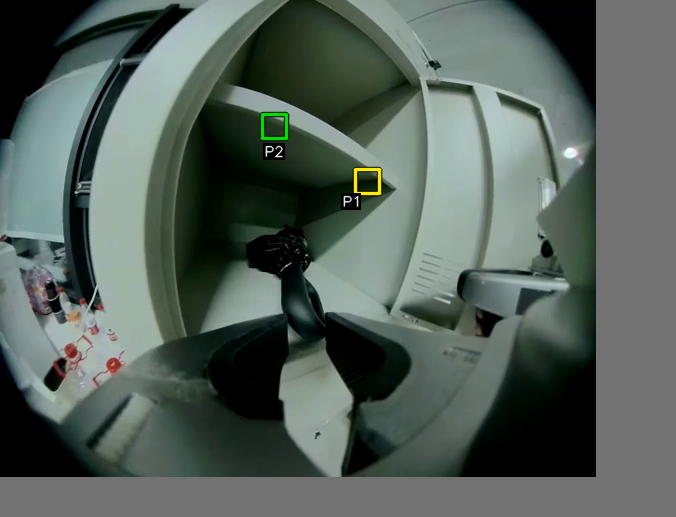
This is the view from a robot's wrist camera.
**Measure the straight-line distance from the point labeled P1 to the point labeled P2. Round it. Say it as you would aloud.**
Twenty-one centimetres.

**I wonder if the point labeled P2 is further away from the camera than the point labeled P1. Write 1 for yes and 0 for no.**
0

